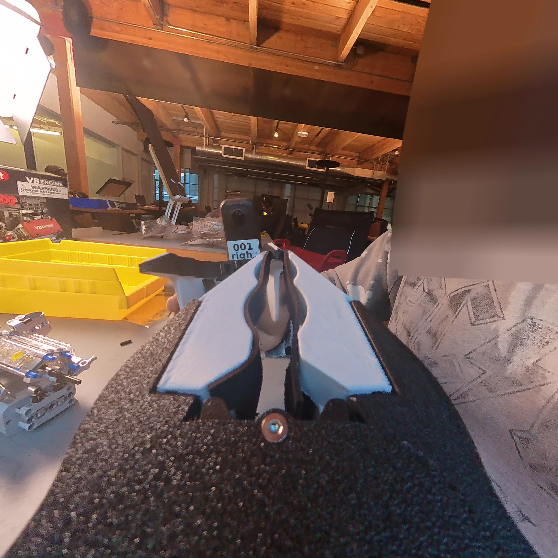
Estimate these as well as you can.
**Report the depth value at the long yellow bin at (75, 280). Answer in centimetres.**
About 38.6 cm

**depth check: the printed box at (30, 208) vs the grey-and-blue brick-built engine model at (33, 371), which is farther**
The printed box

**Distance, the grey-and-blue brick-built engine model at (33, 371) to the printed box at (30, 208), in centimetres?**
About 54.3 cm

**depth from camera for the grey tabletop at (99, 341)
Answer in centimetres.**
About 36.1 cm

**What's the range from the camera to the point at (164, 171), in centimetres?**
About 104.7 cm

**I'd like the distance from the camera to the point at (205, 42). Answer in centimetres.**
About 319.0 cm

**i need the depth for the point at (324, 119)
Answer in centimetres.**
About 359.7 cm

